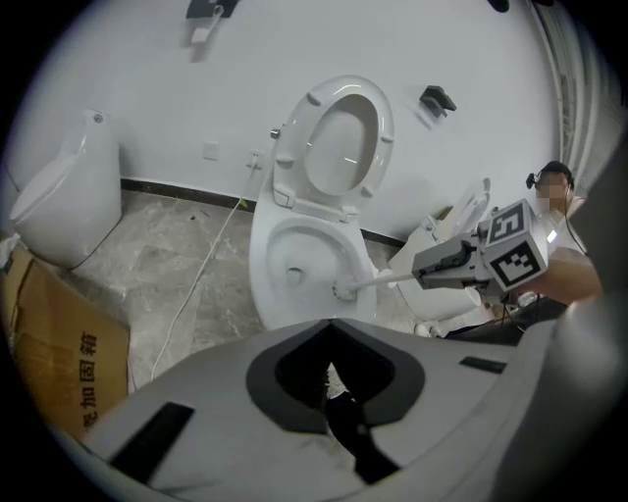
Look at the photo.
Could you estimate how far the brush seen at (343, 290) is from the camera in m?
~0.443 meters
